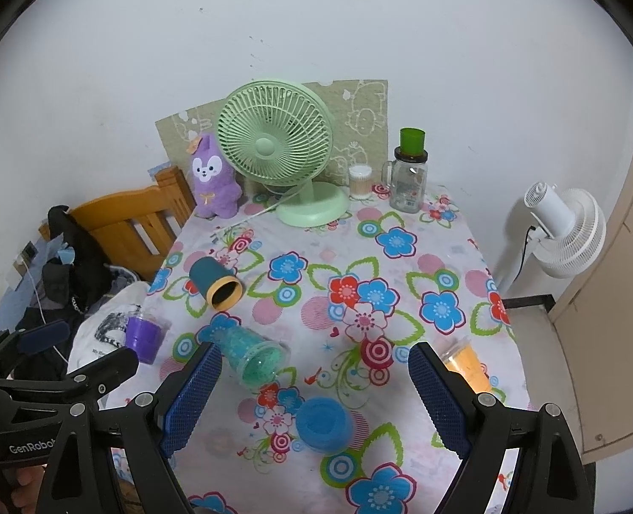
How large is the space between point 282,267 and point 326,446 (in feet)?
1.117

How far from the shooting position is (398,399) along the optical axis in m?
0.300

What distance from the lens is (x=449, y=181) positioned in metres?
0.656

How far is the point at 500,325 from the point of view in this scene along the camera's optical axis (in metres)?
0.346

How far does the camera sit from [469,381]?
0.811ft

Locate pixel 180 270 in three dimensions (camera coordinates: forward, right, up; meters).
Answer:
(0.534, -0.307, -0.027)

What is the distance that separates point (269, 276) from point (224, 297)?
0.307 feet

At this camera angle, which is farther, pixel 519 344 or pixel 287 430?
pixel 519 344

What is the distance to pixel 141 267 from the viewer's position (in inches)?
35.80

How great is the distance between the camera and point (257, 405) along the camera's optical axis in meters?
0.316

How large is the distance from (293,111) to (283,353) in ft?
1.204

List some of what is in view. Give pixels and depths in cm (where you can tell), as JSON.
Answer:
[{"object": "blue cup", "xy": [323, 424], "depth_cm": 22.6}, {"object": "orange cup", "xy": [465, 365], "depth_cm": 25.9}, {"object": "clear teal cup", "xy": [255, 354]}, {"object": "purple cup", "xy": [144, 336], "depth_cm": 36.2}, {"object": "green fan", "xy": [274, 143], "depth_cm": 40.0}, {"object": "floral table", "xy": [401, 222], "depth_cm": 55.4}]

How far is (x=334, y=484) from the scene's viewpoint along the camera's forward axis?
22.9 centimetres

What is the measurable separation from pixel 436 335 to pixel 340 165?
48.2 cm

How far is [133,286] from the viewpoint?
70.8 cm

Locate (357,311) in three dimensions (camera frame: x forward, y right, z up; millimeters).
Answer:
(408, 66, -87)

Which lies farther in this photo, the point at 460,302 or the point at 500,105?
the point at 500,105

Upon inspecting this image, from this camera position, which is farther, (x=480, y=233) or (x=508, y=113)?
(x=480, y=233)
